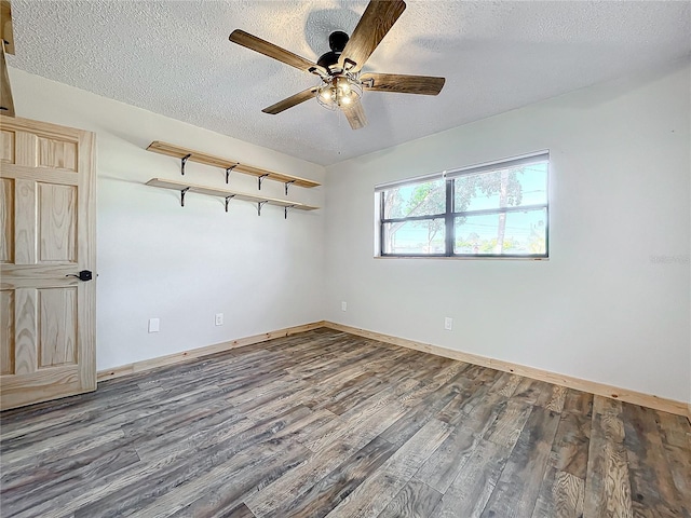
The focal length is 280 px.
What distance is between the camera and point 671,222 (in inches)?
77.7

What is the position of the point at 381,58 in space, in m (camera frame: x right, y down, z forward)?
(0.25, -1.37, 1.92)

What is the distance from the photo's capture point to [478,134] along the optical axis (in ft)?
9.31

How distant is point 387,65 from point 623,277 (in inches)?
93.1

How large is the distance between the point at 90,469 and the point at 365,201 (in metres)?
3.38

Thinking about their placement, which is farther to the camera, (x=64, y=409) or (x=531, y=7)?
(x=64, y=409)

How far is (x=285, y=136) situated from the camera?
10.6 ft

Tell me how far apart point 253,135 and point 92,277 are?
2.07 meters

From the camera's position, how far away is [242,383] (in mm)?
2363

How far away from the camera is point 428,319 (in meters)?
3.20

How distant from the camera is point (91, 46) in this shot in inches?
73.0

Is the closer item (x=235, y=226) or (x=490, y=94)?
(x=490, y=94)

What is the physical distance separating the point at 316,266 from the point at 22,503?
3317mm

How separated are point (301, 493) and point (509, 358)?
222 centimetres

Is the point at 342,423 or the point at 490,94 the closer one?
the point at 342,423

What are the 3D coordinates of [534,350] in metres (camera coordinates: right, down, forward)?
(1.69, 0.81, 2.51)

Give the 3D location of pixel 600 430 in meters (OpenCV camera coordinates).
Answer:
(1.59, 1.06, 1.75)

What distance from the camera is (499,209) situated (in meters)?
2.75

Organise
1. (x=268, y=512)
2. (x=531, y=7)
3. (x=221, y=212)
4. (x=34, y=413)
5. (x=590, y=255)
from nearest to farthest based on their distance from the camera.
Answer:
(x=268, y=512) → (x=531, y=7) → (x=34, y=413) → (x=590, y=255) → (x=221, y=212)

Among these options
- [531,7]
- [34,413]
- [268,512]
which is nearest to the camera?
[268,512]

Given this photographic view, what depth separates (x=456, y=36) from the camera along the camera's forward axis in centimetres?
173

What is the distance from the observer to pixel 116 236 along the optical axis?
2.50m

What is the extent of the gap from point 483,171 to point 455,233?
681mm
